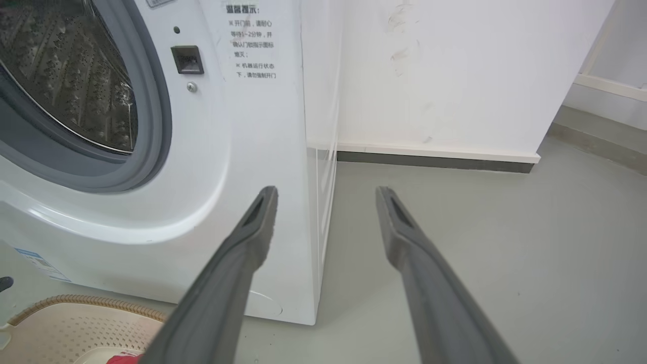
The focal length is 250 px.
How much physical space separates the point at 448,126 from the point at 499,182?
0.263 meters

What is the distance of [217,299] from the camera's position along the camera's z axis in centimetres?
6.5

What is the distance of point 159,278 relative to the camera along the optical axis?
16.81 inches

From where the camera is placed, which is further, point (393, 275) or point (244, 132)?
point (393, 275)

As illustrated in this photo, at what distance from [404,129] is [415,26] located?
301 millimetres

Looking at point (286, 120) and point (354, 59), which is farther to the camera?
point (354, 59)

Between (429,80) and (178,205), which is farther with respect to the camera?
(429,80)

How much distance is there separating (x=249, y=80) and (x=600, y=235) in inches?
38.37

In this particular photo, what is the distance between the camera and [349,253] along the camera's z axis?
630mm

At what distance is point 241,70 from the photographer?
0.614 ft

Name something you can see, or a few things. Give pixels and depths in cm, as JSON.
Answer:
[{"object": "white wall", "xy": [454, 76], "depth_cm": 72.2}]

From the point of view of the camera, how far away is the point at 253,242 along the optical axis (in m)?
0.084

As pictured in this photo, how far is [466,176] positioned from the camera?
862 millimetres

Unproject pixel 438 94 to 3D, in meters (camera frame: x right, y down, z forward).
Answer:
(0.355, -0.257, 0.757)

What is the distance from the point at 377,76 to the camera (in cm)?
75.5

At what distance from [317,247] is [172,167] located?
21.9 cm

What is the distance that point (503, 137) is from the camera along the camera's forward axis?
31.68 inches

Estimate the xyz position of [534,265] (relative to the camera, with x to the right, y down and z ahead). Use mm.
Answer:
(514, 209, 588)
